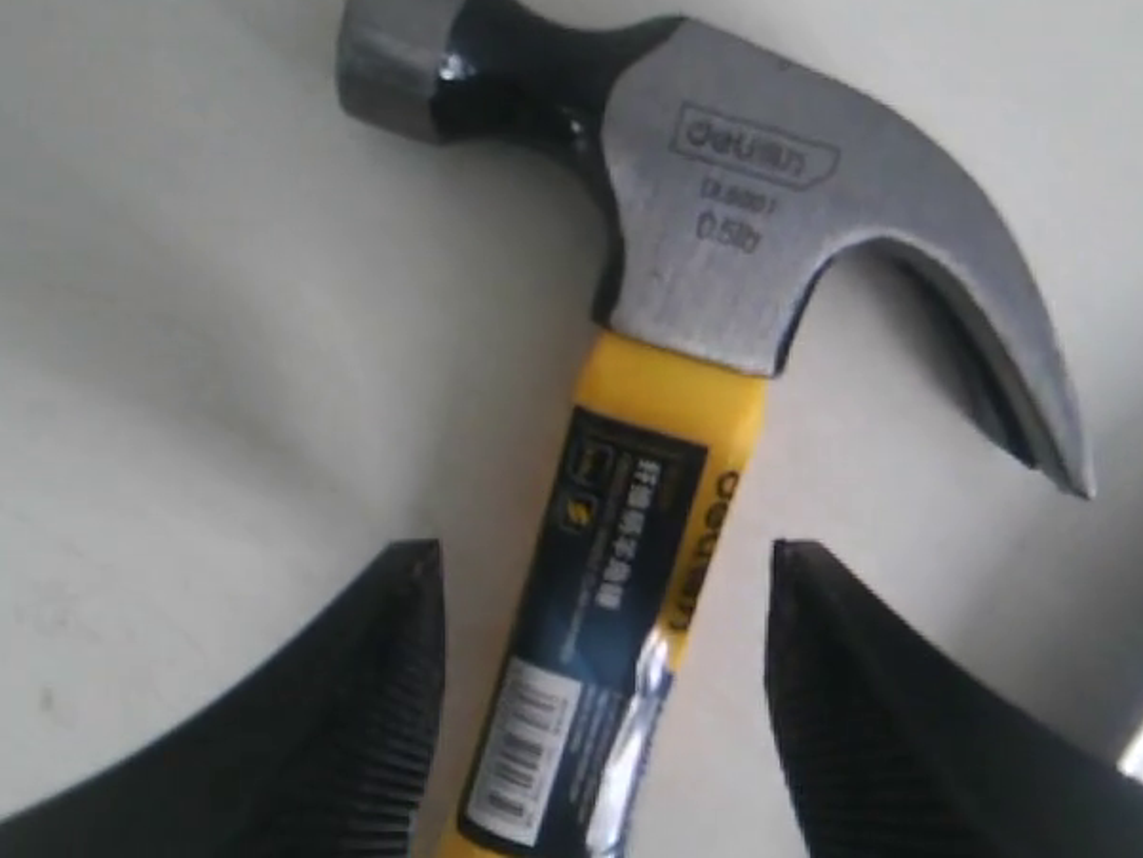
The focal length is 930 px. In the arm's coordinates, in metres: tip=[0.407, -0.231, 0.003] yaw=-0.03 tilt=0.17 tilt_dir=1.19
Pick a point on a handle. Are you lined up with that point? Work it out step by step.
Handle: pixel (662, 434)
Spot straight below the gripper: (614, 603)
Error right in the picture ≈ 0.006 m
Error up in the picture ≈ 0.021 m
Picture right, in the arm's axes = (cos(yaw), sin(yaw)) = (cos(-0.03), sin(-0.03)) = (1.000, -0.030)
Picture up, in the arm's axes = (-sin(yaw), cos(yaw)) = (0.030, 1.000)
Move = error right * picture right + error up * picture up = 0.006 * (1.000, -0.030) + 0.021 * (0.030, 1.000) = (0.007, 0.021) m
Target = tip + move = (0.407, -0.231) + (0.007, 0.021) = (0.414, -0.210) m
Distance to move = sqrt(0.007^2 + 0.021^2) = 0.022 m
Lined up (within 0.02 m)? 0.022 >= 0.02, so no
